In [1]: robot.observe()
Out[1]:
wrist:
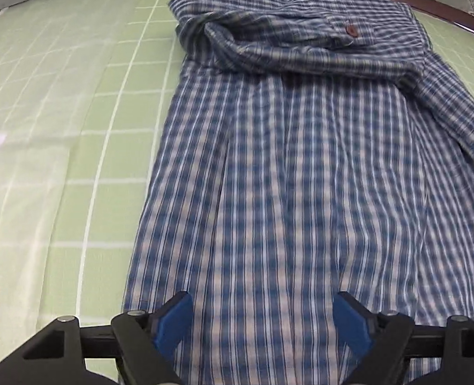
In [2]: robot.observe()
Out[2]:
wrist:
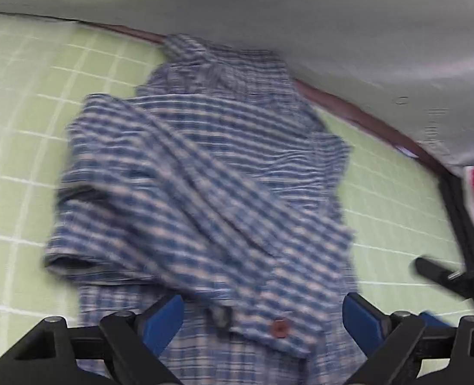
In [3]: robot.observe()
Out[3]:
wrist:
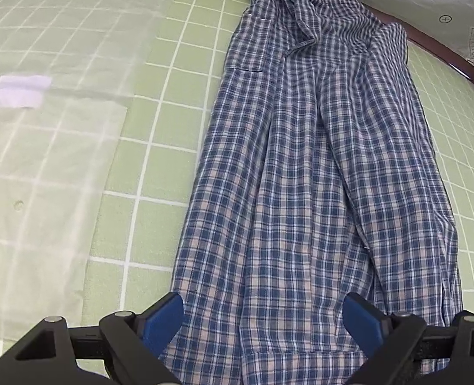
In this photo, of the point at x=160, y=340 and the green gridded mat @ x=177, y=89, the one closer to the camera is the point at x=160, y=340.
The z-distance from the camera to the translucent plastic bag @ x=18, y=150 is 19.7 centimetres.
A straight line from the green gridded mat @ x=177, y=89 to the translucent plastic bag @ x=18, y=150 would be 14.0 centimetres long.
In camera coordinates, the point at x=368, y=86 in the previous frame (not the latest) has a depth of 44.3 centimetres.
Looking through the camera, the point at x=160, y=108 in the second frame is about 25.4 centimetres away.
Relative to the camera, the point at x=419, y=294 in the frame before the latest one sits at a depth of 35.2 centimetres.
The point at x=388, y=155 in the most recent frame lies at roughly 23.4 centimetres from the camera.
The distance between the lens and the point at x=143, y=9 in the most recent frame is 32.0 centimetres.
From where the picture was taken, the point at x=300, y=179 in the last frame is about 23.1 centimetres away.
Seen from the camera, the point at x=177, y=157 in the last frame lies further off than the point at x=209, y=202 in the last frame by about 3.1 centimetres.
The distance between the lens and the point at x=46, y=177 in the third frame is 19.4 centimetres.
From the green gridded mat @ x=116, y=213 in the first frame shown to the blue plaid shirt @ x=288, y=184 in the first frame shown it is 10.8 centimetres.
